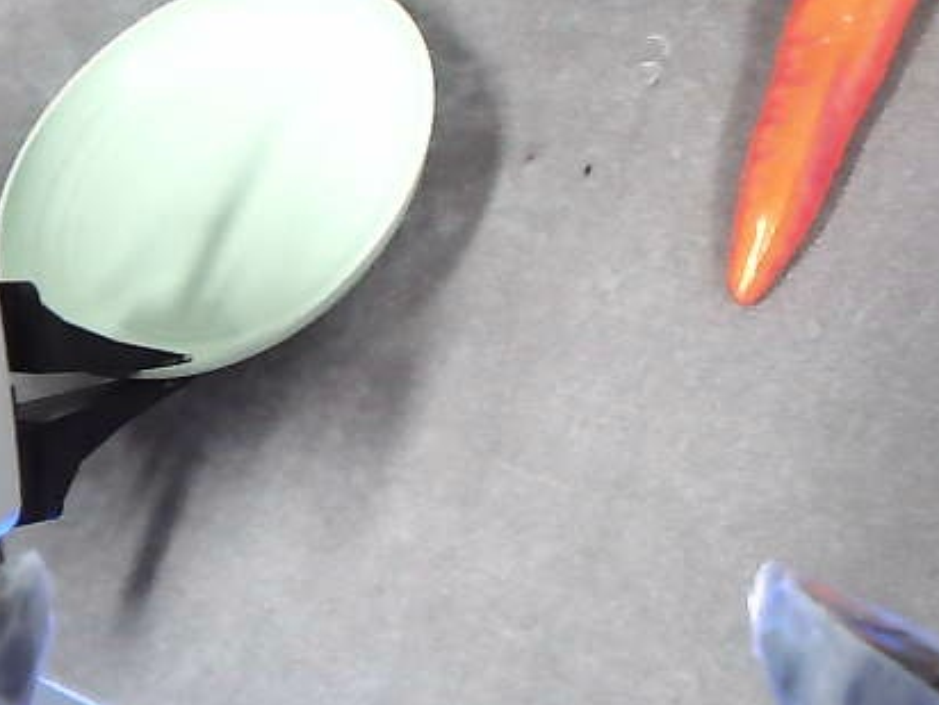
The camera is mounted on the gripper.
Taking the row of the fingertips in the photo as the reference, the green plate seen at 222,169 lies above it.
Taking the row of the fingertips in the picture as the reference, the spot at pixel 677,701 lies below it.
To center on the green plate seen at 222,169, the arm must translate left.
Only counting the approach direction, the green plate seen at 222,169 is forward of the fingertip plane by 319 millimeters.
